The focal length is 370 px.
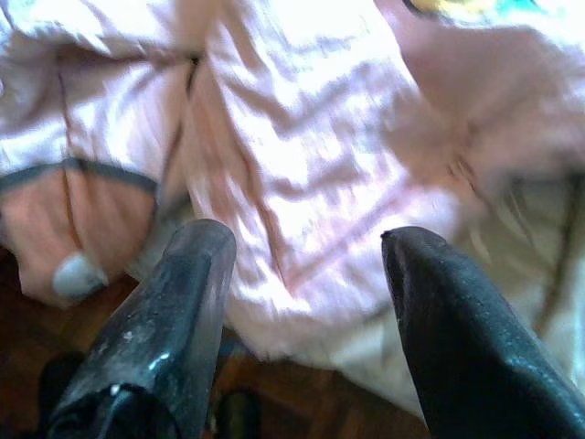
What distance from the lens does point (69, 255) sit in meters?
0.247

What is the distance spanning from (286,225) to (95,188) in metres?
0.128

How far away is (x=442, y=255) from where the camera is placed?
0.249ft

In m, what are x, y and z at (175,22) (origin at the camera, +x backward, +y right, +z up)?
(-0.229, -0.070, 0.121)

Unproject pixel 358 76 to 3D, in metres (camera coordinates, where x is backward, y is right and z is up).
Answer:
(-0.216, 0.042, 0.082)

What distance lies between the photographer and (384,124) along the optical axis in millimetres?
229

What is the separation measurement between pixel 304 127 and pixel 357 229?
74mm

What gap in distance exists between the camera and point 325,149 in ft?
0.731

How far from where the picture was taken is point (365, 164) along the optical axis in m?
0.234

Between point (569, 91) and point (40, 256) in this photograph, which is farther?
point (40, 256)

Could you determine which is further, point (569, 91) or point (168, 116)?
point (168, 116)

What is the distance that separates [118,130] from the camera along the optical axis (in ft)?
0.771

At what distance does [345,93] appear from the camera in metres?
0.217

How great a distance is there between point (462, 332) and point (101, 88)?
0.249 metres

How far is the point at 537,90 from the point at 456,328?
197 millimetres

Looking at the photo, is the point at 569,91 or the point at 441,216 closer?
the point at 569,91

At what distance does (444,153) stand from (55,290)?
0.275m

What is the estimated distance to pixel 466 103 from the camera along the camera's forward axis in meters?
0.222

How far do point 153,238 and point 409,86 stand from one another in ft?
0.659

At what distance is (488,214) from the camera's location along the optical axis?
254mm

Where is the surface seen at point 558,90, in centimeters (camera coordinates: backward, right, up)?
(-19.4, 14.6, 6.7)
